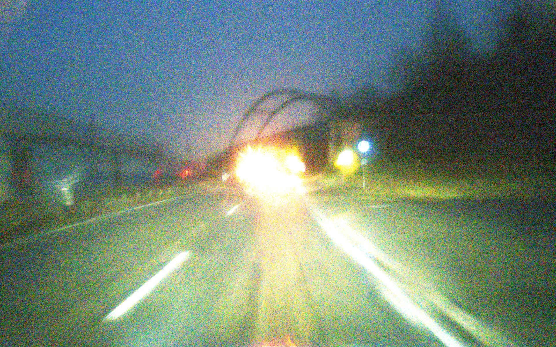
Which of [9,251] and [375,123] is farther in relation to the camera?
[375,123]

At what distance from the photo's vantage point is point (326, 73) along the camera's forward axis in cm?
3578

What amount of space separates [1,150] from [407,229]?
4104 centimetres

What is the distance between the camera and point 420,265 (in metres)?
7.81

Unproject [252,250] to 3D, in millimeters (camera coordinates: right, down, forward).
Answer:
(-646, 1609, 9910)

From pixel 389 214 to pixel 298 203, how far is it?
19.2 feet

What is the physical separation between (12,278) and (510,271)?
763 cm

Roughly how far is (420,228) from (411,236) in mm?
1211

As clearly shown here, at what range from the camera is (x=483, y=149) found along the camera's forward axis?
24.2 metres

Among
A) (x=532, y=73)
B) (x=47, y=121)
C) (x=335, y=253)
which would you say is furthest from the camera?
(x=47, y=121)

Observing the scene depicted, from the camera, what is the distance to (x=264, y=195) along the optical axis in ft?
85.8

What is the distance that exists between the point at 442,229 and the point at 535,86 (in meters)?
15.6

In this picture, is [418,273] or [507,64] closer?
[418,273]

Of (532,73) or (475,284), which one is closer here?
(475,284)

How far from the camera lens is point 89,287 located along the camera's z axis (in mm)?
6476

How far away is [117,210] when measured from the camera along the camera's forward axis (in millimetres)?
17569

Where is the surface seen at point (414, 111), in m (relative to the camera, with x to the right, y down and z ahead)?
(11.31, -4.80, 39.99)

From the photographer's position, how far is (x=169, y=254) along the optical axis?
9.05 metres

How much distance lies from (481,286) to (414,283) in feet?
3.04

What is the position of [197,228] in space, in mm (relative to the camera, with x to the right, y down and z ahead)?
(-2341, 1524, 12939)

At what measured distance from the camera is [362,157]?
92.4ft

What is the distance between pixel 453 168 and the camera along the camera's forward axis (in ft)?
77.0

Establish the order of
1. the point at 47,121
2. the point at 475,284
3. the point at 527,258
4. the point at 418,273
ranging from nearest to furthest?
1. the point at 475,284
2. the point at 418,273
3. the point at 527,258
4. the point at 47,121
